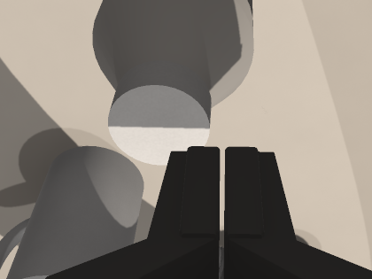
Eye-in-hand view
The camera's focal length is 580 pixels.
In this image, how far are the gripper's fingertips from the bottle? 3.0 inches
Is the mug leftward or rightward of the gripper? left
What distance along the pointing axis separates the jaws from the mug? 5.5 inches
